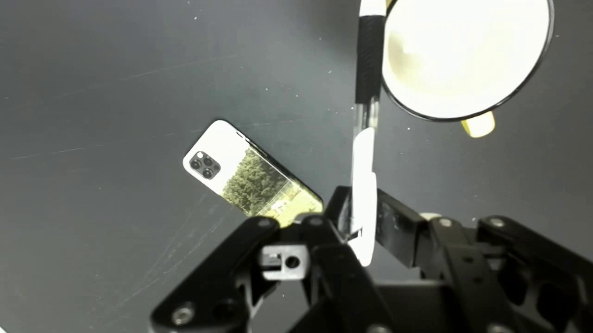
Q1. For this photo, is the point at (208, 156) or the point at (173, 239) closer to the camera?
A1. the point at (208, 156)

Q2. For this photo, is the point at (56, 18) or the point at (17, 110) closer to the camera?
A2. the point at (56, 18)

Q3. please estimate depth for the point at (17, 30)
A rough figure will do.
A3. 322 mm

